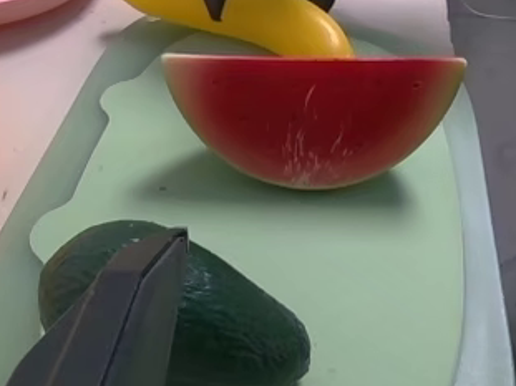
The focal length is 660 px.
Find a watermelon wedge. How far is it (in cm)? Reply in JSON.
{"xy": [301, 123], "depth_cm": 28.2}
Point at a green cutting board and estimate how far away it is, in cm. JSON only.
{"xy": [367, 259], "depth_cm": 29.1}
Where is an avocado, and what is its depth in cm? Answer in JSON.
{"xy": [241, 343], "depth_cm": 20.8}
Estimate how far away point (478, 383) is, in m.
0.253
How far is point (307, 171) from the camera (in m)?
0.300
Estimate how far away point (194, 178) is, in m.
0.315
